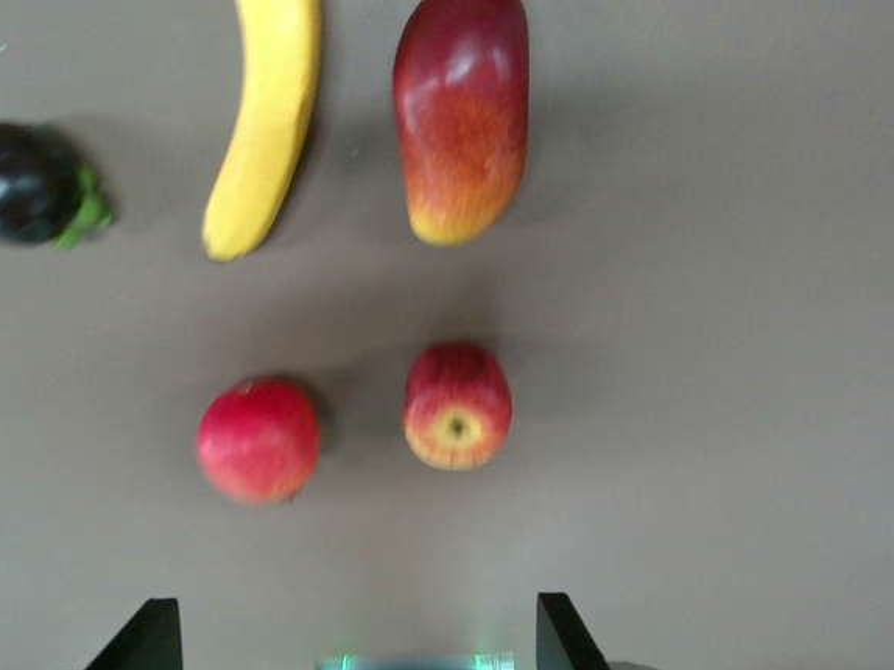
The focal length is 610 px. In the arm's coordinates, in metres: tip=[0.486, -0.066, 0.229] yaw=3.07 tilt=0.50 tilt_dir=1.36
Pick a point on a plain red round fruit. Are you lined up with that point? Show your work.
Plain red round fruit: pixel (259, 441)
Where the gripper would land: (409, 266)
Offset right in the image: about -0.091 m
Offset up in the image: about -0.093 m
Image right, in the arm's axes = (cos(yaw), sin(yaw)) = (cos(3.07), sin(3.07)) = (-0.997, 0.072)
Image up, in the arm's axes = (-sin(yaw), cos(yaw)) = (-0.072, -0.997)
Move = offset right * image right + offset up * image up = -0.091 * (-0.997, 0.072) + (-0.093) * (-0.072, -0.997) = (0.097, 0.086) m
Target = tip + move = (0.486, -0.066) + (0.097, 0.086) = (0.583, 0.020) m
Distance to move = sqrt(0.097^2 + 0.086^2) = 0.130 m
Lined up (within 0.02 m)? 0.130 >= 0.02, so no
